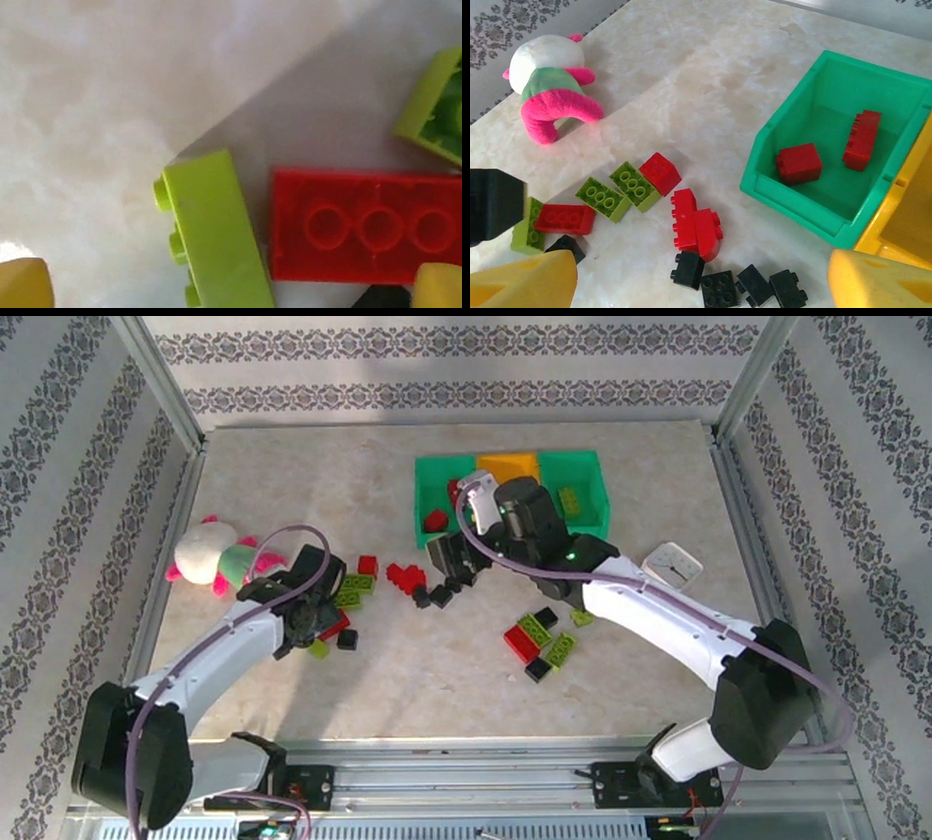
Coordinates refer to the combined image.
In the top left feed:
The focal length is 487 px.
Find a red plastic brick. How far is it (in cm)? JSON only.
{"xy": [380, 226], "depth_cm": 14.5}
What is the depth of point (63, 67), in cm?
16.2
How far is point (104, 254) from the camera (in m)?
0.162
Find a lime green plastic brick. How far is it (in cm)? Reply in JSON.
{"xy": [221, 269], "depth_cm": 13.1}
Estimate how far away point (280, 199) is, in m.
0.142
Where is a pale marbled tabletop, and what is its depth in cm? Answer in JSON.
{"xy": [27, 56], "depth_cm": 16.2}
